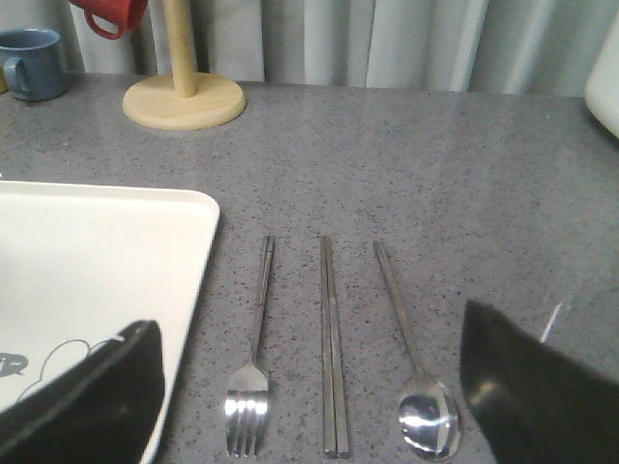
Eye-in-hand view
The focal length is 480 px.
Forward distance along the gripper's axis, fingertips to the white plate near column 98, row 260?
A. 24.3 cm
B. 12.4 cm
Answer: A
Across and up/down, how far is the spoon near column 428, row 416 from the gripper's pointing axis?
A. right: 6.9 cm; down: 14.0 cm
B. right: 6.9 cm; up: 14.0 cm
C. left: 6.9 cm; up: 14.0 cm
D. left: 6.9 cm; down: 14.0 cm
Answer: A
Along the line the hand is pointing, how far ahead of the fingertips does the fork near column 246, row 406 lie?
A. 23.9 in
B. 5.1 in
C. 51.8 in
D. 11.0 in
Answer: B
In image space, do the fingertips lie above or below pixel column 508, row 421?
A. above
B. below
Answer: A
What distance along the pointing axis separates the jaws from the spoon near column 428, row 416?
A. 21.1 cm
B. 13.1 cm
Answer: B
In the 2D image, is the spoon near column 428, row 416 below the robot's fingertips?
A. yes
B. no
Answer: A
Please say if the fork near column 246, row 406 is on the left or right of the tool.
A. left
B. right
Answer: A
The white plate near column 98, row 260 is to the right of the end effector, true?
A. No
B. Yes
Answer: A
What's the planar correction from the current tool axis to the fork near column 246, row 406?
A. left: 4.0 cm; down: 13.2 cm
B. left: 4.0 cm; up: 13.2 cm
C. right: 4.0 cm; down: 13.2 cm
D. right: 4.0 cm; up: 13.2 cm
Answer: A
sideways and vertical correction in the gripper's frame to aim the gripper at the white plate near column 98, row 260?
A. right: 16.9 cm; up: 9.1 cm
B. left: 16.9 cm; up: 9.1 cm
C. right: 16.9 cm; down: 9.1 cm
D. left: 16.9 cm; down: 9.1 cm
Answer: D
